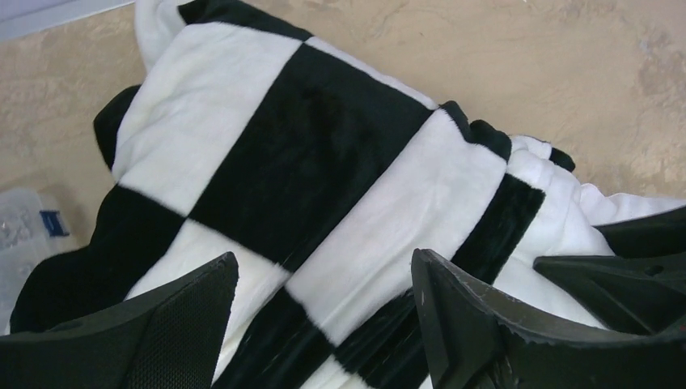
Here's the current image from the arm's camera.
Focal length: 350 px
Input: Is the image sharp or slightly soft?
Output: The image is slightly soft, with little fine detail visible.
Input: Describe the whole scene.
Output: A crumpled black and white checked cloth lies across a tan surface. Dark gripper fingers reach in from the bottom edge, and another dark object, which may be part of a second gripper, touches the cloth on the right. A clear plastic item with a small blue part sits at the left edge.
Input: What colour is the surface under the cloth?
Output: The surface is a tan or beige colour.
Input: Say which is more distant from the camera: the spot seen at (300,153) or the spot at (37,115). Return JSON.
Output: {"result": "spot at (37,115)"}
